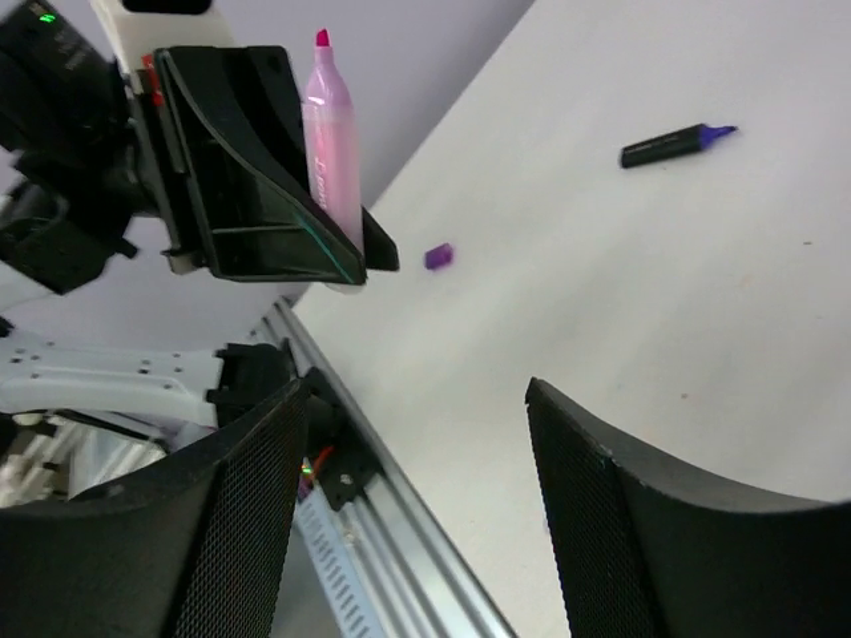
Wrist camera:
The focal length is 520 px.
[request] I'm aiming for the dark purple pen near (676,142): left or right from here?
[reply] right
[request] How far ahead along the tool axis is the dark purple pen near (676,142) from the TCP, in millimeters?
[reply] 332
